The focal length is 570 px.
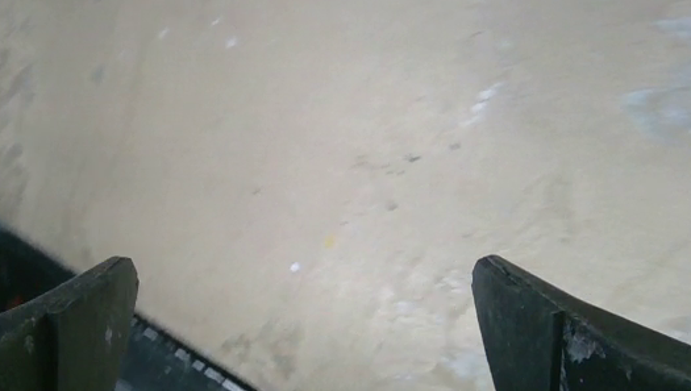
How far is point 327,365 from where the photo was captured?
372 millimetres

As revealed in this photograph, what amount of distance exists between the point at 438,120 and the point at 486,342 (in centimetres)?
20.2

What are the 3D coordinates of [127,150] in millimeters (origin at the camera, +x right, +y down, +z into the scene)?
(-182, -37, 462)

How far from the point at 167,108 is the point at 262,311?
0.570 feet

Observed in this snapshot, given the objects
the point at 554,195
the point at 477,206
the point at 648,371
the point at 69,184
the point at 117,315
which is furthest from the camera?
the point at 69,184

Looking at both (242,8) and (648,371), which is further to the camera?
(242,8)

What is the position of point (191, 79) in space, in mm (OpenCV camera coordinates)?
(-116, -87, 423)

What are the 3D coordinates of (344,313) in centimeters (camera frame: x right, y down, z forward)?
(-0.1, 7.6, 36.4)

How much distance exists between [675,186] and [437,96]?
0.415 ft

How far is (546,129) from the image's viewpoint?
299 millimetres

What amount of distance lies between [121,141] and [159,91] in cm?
6.1

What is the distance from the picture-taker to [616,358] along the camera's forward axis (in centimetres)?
8.4

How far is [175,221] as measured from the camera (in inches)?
17.19

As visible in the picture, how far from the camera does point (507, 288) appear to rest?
0.419ft

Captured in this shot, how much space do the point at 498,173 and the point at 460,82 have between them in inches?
2.15

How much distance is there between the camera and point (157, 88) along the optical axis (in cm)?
44.1

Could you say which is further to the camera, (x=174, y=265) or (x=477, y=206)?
(x=174, y=265)

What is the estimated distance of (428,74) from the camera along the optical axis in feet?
1.083

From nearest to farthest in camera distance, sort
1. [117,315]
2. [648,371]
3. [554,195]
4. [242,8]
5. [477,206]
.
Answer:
[648,371]
[117,315]
[554,195]
[477,206]
[242,8]

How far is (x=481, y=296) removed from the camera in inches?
5.82

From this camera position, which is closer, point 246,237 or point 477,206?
point 477,206

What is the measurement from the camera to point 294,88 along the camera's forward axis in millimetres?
376

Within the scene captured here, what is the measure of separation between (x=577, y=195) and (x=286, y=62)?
0.652 ft
